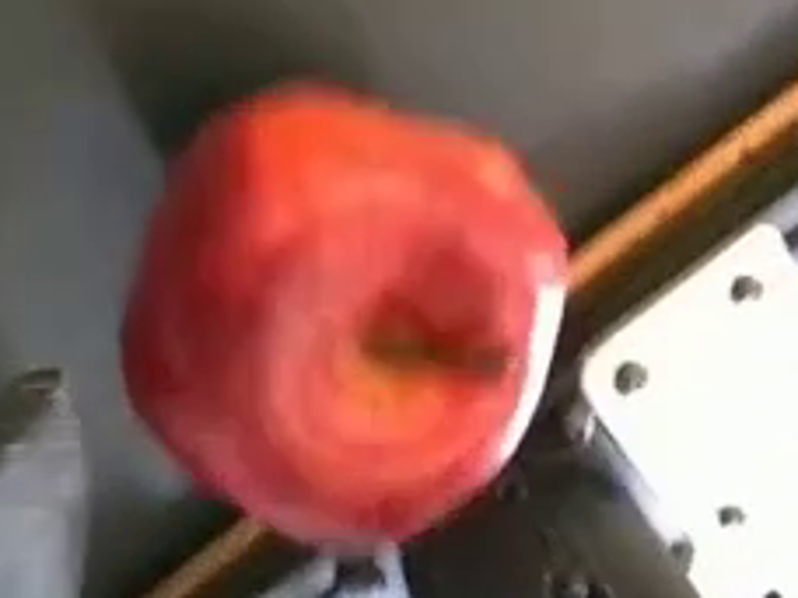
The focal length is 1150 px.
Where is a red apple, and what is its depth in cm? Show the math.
Pixel: (348, 278)
Endpoints: (281, 530), (400, 113)
Apparent span = √((400 − 281)² + (530 − 113)²) = 434 px
True span ≈ 7.0 cm
Depth = focal length × true span / apparent span = 1150 × 7.0 / 434 = 18.5 cm
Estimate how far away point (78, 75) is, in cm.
21.0
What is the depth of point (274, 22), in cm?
21.7
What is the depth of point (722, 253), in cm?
25.3
